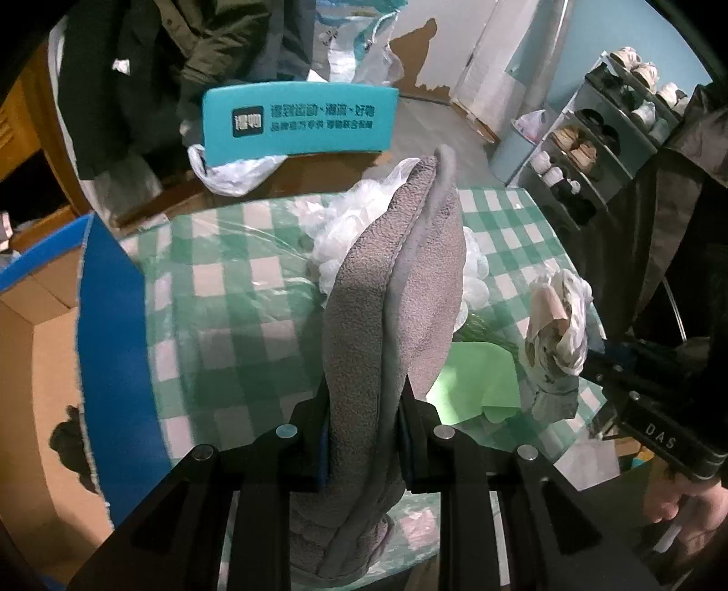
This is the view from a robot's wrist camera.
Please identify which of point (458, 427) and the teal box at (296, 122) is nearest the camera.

Point (458, 427).

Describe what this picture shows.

A black gripper is at a grey towel over a cluttered table, with another gripper holding a crumpled wrapper on the right and shoe shelves behind.

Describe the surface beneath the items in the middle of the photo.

It is a table covered with a green and white checked cloth.

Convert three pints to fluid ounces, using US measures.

48 US fluid ounces

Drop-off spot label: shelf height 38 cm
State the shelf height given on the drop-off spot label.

The shelf height on the label is 38 cm.

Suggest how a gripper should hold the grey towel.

Pinch the fabric firmly and lift slowly.

